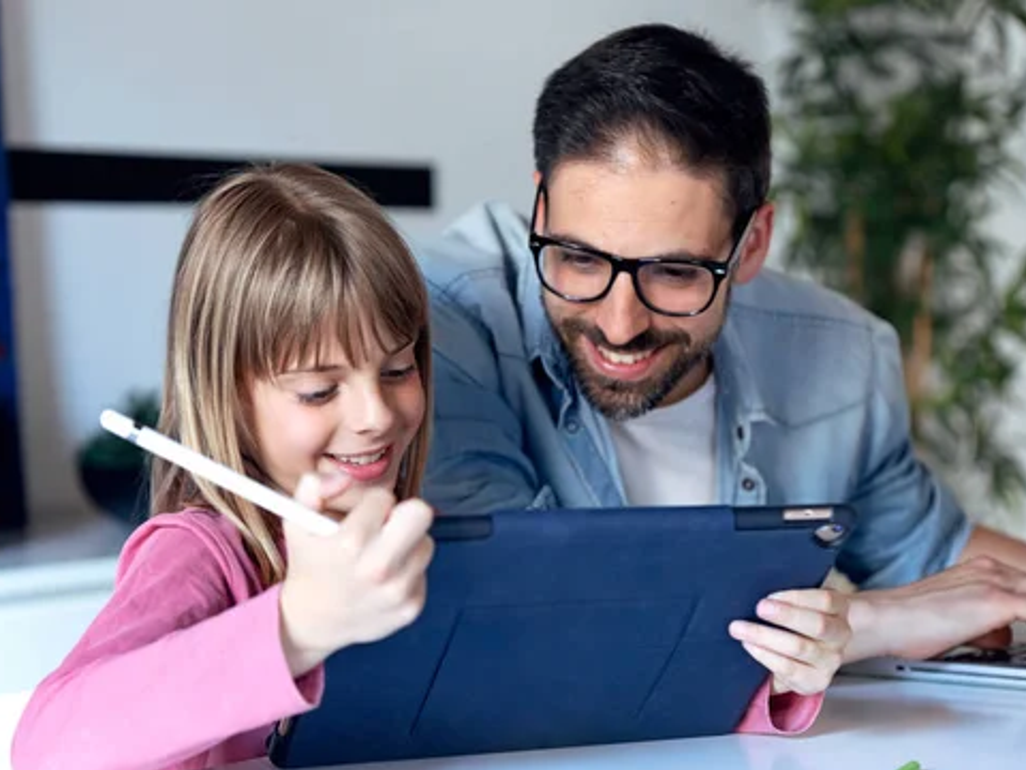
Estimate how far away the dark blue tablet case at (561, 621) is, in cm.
101.3
